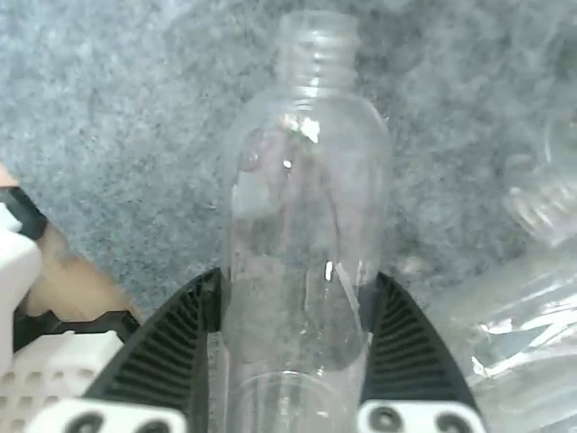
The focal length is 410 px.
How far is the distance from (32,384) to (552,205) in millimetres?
190

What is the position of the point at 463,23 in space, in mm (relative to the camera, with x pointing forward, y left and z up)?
(120, -49, 57)

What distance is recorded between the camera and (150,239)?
0.142 meters

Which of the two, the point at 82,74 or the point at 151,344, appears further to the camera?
the point at 82,74

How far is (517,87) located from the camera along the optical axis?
12.3cm

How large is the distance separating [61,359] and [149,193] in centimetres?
6.6

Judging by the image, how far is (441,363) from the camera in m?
0.090

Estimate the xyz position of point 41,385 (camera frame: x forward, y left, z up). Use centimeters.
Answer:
(14.5, 9.1, -6.0)

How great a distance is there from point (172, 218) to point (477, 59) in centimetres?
10.9

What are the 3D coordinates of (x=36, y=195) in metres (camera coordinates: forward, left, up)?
(0.139, 0.089, 0.008)

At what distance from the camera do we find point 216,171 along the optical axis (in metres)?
0.135

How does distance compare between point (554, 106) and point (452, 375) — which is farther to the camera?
point (554, 106)

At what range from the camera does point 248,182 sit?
0.122m

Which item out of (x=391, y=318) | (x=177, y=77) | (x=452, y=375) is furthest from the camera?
(x=177, y=77)

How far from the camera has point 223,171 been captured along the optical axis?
0.434ft

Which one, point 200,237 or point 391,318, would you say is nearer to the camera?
point 391,318

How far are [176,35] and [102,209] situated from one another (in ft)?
0.205

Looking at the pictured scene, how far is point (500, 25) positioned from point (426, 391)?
104 mm

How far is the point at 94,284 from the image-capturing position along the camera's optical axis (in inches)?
5.79

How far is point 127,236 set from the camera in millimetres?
142

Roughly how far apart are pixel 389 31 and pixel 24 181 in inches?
5.03

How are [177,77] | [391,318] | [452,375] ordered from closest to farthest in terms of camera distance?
[452,375]
[391,318]
[177,77]

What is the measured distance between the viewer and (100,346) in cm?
14.4
